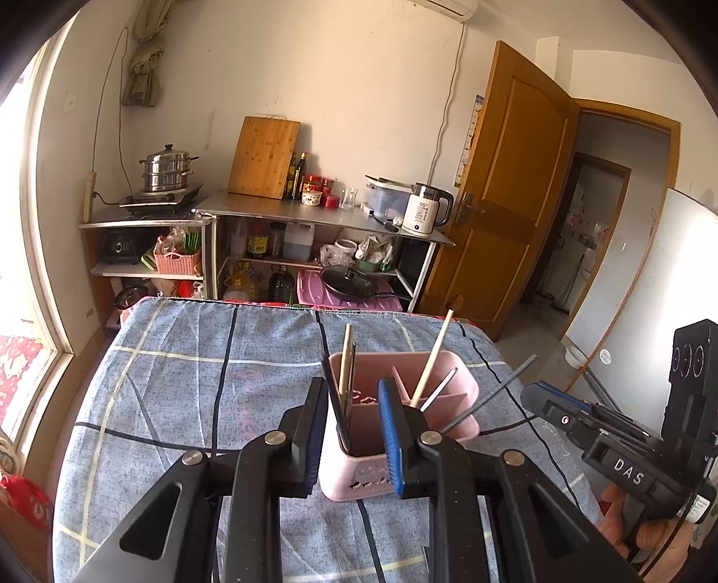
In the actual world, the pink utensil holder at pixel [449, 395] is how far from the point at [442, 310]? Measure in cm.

Going straight from the pink utensil holder at pixel [449, 395] to the point at [442, 310] covers 147.9 cm.

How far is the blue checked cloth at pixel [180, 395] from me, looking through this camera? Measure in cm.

The photo places the blue checked cloth at pixel [180, 395] at a depth of 31.1 cm.

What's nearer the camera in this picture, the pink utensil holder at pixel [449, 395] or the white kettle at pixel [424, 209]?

Comparing the pink utensil holder at pixel [449, 395] and the white kettle at pixel [424, 209], the smaller distance from the camera belongs to the pink utensil holder.

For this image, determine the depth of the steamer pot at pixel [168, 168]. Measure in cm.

The depth of the steamer pot at pixel [168, 168] is 90.4 cm.

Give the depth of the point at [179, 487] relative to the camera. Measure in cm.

The point at [179, 487] is at a depth of 5.3 cm.

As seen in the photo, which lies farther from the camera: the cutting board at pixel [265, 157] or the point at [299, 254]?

Seen from the camera, of the cutting board at pixel [265, 157] and the point at [299, 254] the further one is the point at [299, 254].

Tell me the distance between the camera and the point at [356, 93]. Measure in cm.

In camera coordinates, the point at [356, 93] has a depth of 115.7 cm.

